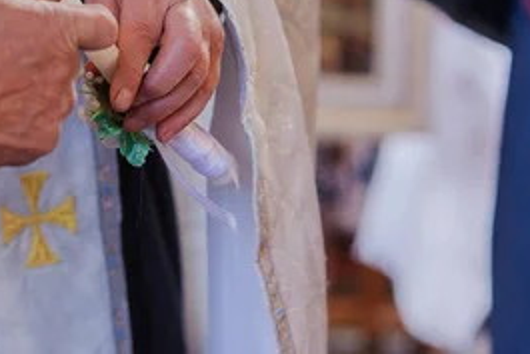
Find the depth of the gold cross embroidery located at (39, 221). (in meters) Digits only. -> 1.81
What does the gold cross embroidery located at (39, 221) measure across in meters? Digits only. -> 0.05
How far into the scene is the white candle located at (185, 139), counting from the camera in meters? Digits only. -> 1.65
dist the white candle located at (185, 139) to the gold cross embroidery located at (39, 221) in meters? Digits only. -> 0.19
